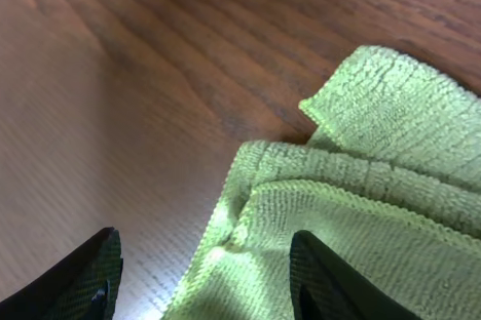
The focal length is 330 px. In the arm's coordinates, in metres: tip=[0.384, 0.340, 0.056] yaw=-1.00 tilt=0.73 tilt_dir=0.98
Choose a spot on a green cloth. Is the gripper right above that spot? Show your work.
Green cloth: at (406, 185)
Going straight down, the gripper lands at: (235, 244)
Error right in the image ≈ 0.060 m
Error up in the image ≈ 0.022 m
Image right, in the arm's axes = (cos(yaw), sin(yaw)) = (cos(-1.00), sin(-1.00)) = (0.540, -0.841)
Image up, in the arm's axes = (-sin(yaw), cos(yaw)) = (0.841, 0.540)
Move = error right × image right + error up × image up = 0.060 × (0.540, -0.841) + 0.022 × (0.841, 0.540) = (0.051, -0.039) m
Goal = tip + move = (0.384, 0.340) + (0.051, -0.039) = (0.435, 0.301) m
Length of the move = √(0.051² + (-0.039)²) = 0.064 m
Lined up (within 0.02 m)? 0.064 ≥ 0.02, so no
